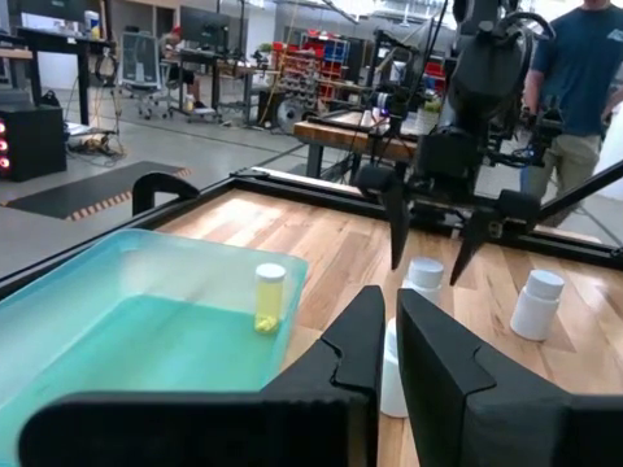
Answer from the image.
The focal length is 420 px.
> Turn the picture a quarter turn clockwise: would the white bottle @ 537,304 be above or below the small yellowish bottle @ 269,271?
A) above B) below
B
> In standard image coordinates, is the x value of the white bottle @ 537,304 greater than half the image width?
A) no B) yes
B
